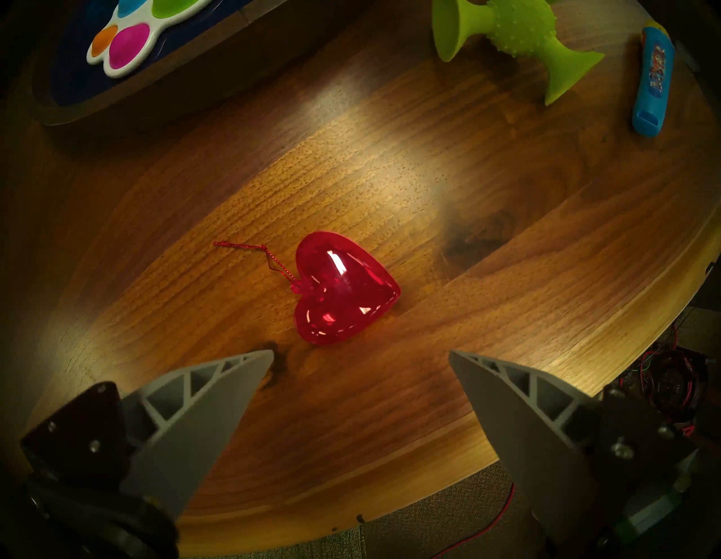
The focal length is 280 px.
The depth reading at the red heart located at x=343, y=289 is 161 mm.
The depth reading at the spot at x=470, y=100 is 160 mm.
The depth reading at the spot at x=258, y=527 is 190 mm.
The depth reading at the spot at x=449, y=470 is 178 mm.
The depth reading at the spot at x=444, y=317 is 171 mm.
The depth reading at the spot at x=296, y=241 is 172 mm.
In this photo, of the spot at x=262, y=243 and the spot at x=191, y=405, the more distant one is the spot at x=262, y=243.
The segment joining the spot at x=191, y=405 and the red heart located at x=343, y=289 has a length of 104 mm.
